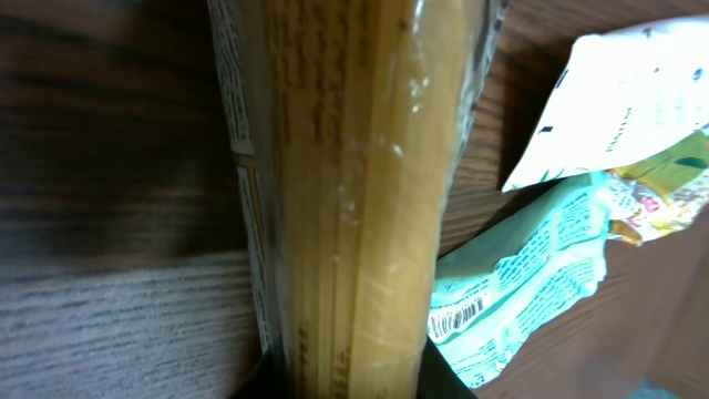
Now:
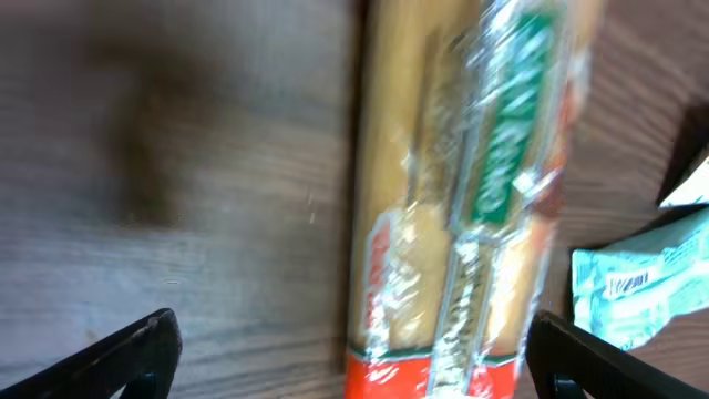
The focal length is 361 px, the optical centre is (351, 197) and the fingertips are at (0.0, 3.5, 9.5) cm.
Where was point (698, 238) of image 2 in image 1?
[548, 230]
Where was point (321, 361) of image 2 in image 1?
out of view
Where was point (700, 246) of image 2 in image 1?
[553, 237]
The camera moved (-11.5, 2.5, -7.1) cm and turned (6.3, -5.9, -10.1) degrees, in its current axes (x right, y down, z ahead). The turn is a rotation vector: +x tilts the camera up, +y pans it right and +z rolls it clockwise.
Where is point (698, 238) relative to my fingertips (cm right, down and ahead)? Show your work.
Same point in image 1: (548, 230)
Lens distortion: small
Corrected for the turn = (548, 230) rotated by (-6.3, 5.9, 10.1) degrees = (591, 315)
Parallax in x = 591 − 698 = -107 px
Pixels from centre = 591 − 351 = 240 px
Depth = (focal length × move right − pixels from centre × move ahead) ÷ parallax = (361 × (-11.5) − 240 × (-7.1)) ÷ (-107) = (-4151.5 − (-1704)) ÷ (-107) = -2447.5 ÷ (-107) = 22.9 cm
Right of the camera ≈ 22.3 cm
Down from the camera ≈ 2.6 cm
Offset = (right, down, depth) − fingertips = (22.3, 2.6, 22.9) − (0.0, 3.5, 9.5) = (22.3, -0.9, 13.4) cm
If I closed now, would that point be between the fingertips? no
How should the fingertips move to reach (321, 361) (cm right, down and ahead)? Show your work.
Same point in image 1: out of view, so can't triangulate
Depth by eye ≈ 16.4 cm
Right of the camera = (x − centre x) × depth ÷ focal length = (321 − 351) × 16.4 ÷ 361 = -1.4 cm
Down from the camera = (y − centre y) × depth ÷ focal length = (361 − 197) × 16.4 ÷ 361 = 7.5 cm
Offset = (right, down, depth) − fingertips = (-1.4, 7.5, 16.4) − (0.0, 3.5, 9.5) = (-1.4, 4.0, 6.9) cm
If I closed now, would that point be between the fingertips? no
